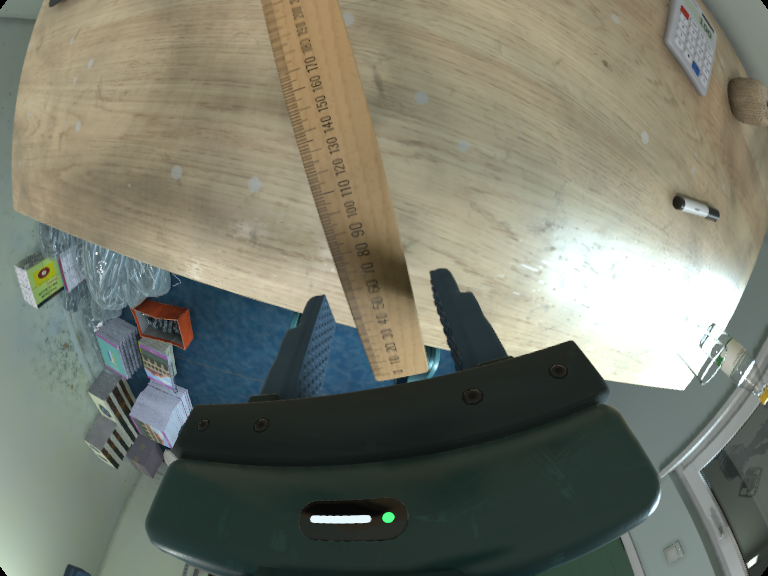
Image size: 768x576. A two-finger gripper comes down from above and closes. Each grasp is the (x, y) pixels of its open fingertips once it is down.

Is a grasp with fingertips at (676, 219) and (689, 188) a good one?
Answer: Yes

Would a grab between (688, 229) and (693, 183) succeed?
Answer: Yes

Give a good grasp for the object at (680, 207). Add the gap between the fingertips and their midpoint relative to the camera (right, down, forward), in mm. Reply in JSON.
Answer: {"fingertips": [[693, 221], [698, 194]], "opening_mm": 38, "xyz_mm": [414, -106, 203]}

